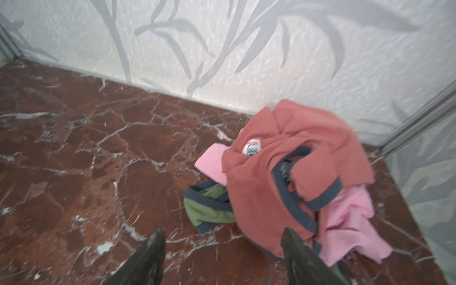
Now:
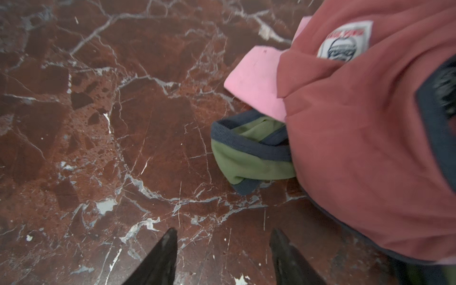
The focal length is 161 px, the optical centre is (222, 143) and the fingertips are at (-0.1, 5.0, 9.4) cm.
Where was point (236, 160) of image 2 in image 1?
[198, 210]
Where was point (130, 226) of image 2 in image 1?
[120, 262]
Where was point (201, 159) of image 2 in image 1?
[177, 211]
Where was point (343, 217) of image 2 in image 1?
[259, 241]
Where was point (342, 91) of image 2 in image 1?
[249, 170]
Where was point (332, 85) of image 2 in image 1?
[245, 167]
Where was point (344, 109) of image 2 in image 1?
[249, 179]
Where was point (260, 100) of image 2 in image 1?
[215, 174]
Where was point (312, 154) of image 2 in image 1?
[238, 203]
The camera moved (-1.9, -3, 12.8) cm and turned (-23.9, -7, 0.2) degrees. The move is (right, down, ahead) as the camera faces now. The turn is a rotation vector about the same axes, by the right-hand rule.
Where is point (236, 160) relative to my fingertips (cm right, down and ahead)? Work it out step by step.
In image 1: (198, 210)
Lens distortion: small, but non-square pixels can throw off triangulation
Depth: about 16.1 cm
Right of the camera = (x - centre x) * depth / focal length = (236 - 222) * 16.1 / 161 = 1.4 cm
Down from the camera = (y - centre y) * depth / focal length = (160 - 143) * 16.1 / 161 = 1.7 cm
From the fingertips = (right, down, depth) - fingertips = (1.4, 1.7, 16.1) - (-0.1, 5.0, 9.4) = (1.5, -3.3, 6.7) cm
Between the fingers? no
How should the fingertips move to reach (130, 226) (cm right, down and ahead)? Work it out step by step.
In image 1: (120, 262)
Lens distortion: small
With the camera's turn undone = (120, 262) rotated by (23.9, 7, -0.2) degrees = (160, 175)
Shift in y = 175 - 226 = -51 px
Pixels from centre = 175 - 143 = 32 px
Depth = (focal length * move down - pixels from centre * move ahead) / shift = (161 * (-3) - 32 * 12.8) / (-51) = (-483 - 409.6) / (-51) = -892.6 / (-51) = 17.5 cm
Right of the camera: about -10.0 cm
Down from the camera: about 8.5 cm
From the fingertips = (right, down, depth) - fingertips = (-10.0, 8.5, 17.5) - (-0.1, 5.0, 9.4) = (-9.9, 3.5, 8.1) cm
Between the fingers? no
